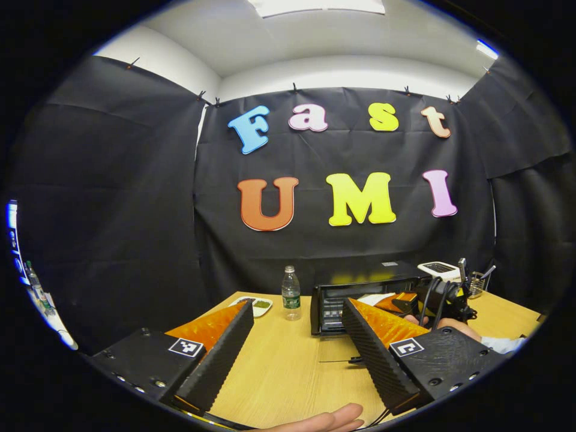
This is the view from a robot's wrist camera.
- In this picture, how far from the camera is the spot at pixel (149, 213)?
- 66.0 cm.
- In this picture, how far from the camera is the divided dish located at (264, 306)?
- 62.4 cm.
- In this picture, how far from the camera is the spot at pixel (389, 117)?
- 90.5 cm.
- In this picture, how far from the camera is the spot at pixel (291, 252)?
- 89.1 cm.
- In this picture, how far from the camera is the spot at pixel (218, 212)?
- 93.4 cm.
- In this picture, how far from the camera is the spot at pixel (252, 229)?
- 93.2 cm.
- Is the spot at pixel (399, 231) less than 50 cm from the camera? (yes/no)
- No.
